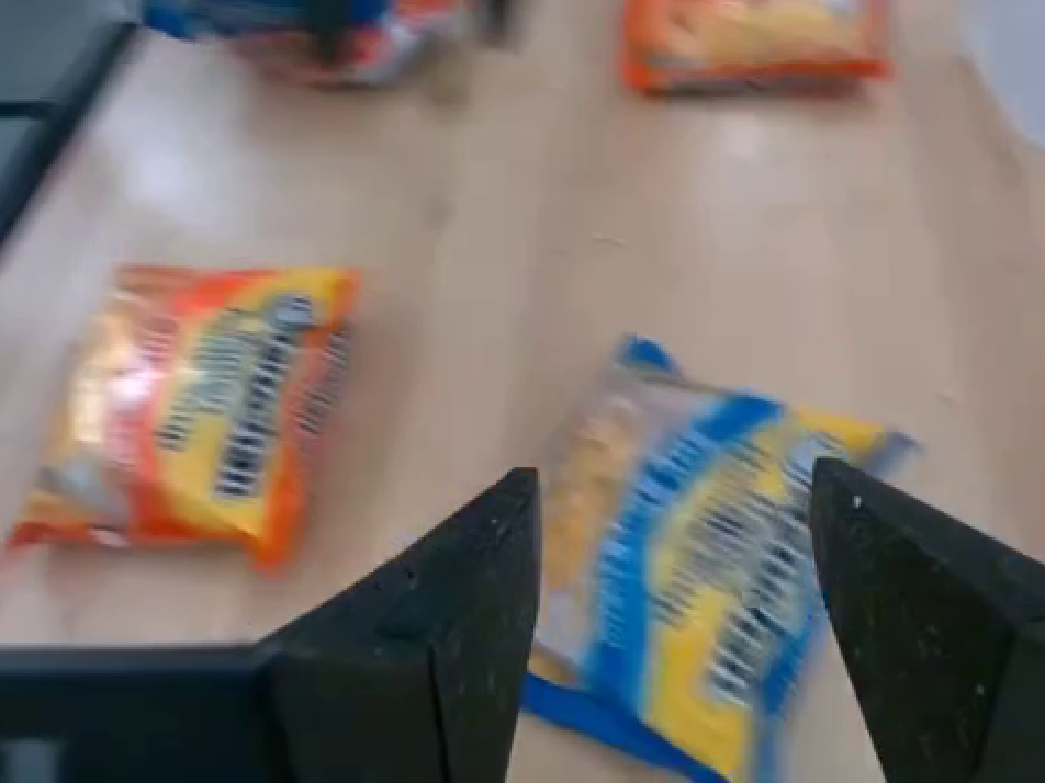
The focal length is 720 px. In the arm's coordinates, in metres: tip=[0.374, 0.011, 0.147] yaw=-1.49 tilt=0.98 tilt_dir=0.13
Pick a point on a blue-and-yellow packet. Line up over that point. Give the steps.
Blue-and-yellow packet: at (681, 617)
Where the gripper would land: (670, 687)
Offset right in the image ≈ 0.004 m
Offset up in the image ≈ 0.020 m
Image right, in the arm's axes = (cos(yaw), sin(yaw)) = (cos(-1.49), sin(-1.49)) = (0.081, -0.997)
Image up, in the arm's axes = (-sin(yaw), cos(yaw)) = (0.997, 0.081)
Move = offset right × image right + offset up × image up = 0.004 × (0.081, -0.997) + 0.020 × (0.997, 0.081) = (0.020, -0.002) m
Goal = tip + move = (0.374, 0.011) + (0.020, -0.002) = (0.394, 0.009) m
Length of the move = √(0.020² + (-0.002)²) = 0.02010 m
Already lined up (within 0.02 m)? 0.02010 ≥ 0.02, so no
